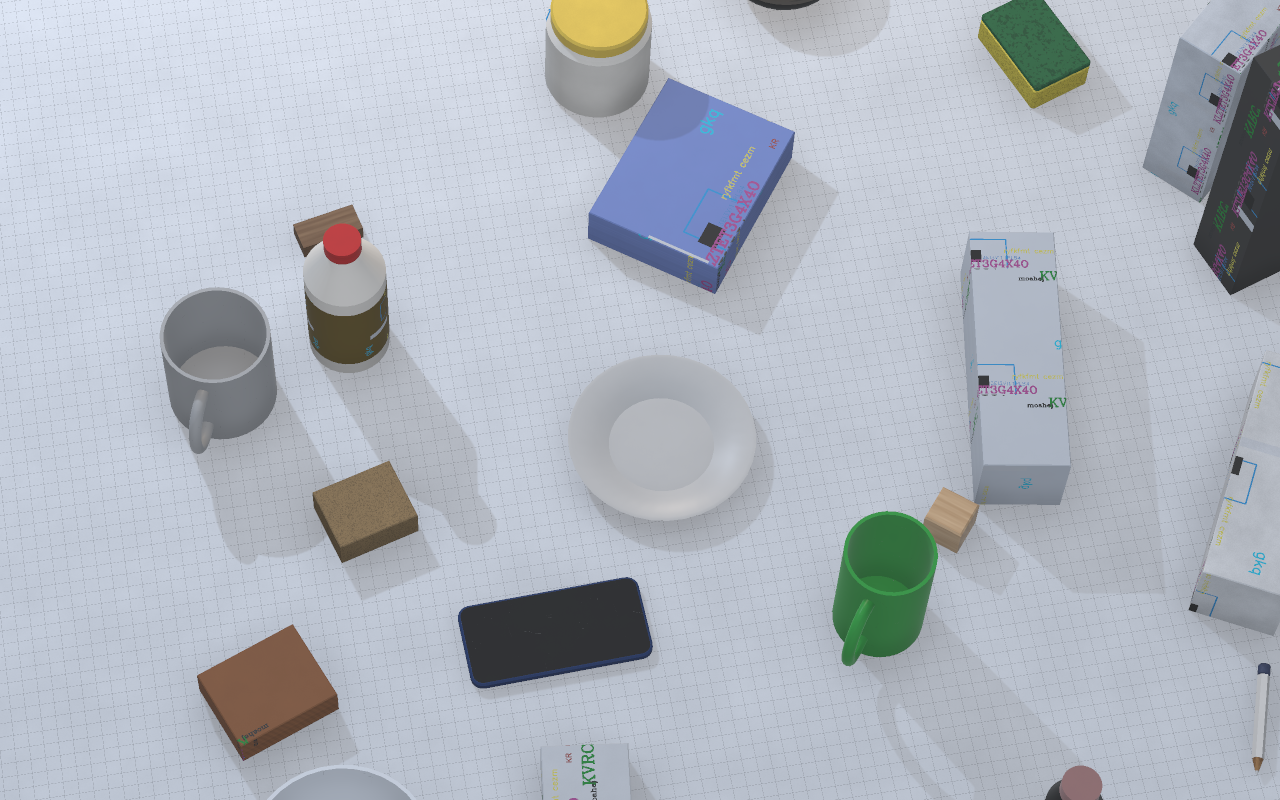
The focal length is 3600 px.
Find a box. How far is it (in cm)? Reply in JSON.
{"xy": [1014, 369], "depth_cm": 288.9}
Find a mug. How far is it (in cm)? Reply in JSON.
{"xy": [218, 364], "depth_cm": 294.1}
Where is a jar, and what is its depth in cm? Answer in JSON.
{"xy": [598, 54], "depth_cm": 299.0}
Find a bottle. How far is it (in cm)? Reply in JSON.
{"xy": [346, 301], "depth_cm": 284.9}
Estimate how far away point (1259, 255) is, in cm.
296.9
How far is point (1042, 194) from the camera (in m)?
3.051
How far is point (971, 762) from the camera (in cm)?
279.8
